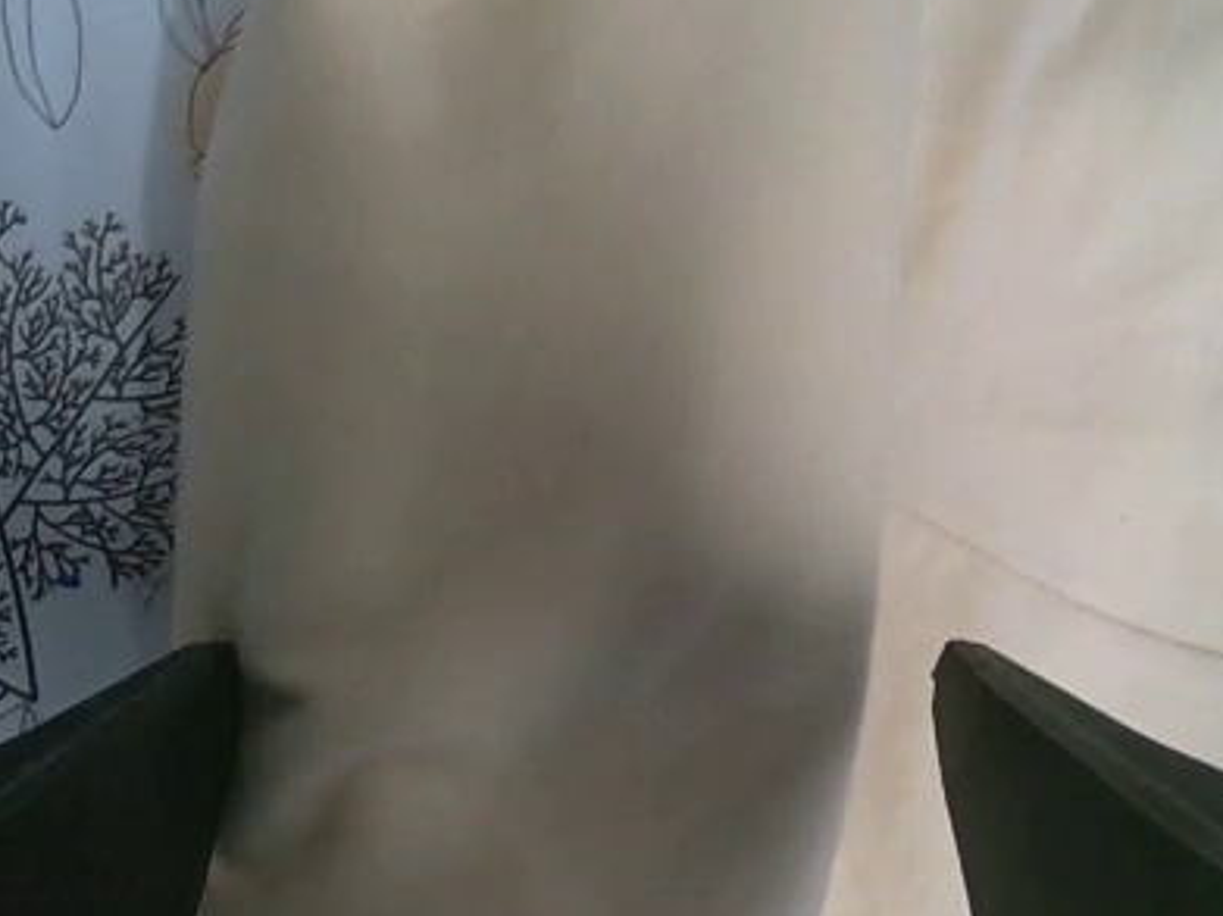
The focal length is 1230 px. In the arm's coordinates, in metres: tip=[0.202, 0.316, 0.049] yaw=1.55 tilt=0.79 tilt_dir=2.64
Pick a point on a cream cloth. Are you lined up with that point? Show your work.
Cream cloth: pixel (564, 154)
Spot straight below the gripper: (583, 671)
Offset right in the image: about -0.004 m
Offset up in the image: about 0.060 m
Image right, in the arm's axes = (cos(yaw), sin(yaw)) = (cos(1.55), sin(1.55)) = (0.021, 1.000)
Image up, in the arm's axes = (-sin(yaw), cos(yaw)) = (-1.000, 0.021)
Move = offset right * image right + offset up * image up = -0.004 * (0.021, 1.000) + 0.060 * (-1.000, 0.021) = (-0.060, -0.003) m
New position = tip + move = (0.202, 0.316) + (-0.060, -0.003) = (0.142, 0.313) m
Length of the move = sqrt((-0.060)^2 + (-0.003)^2) = 0.060 m
Lined up (within 0.02 m)? 0.060 >= 0.02, so no
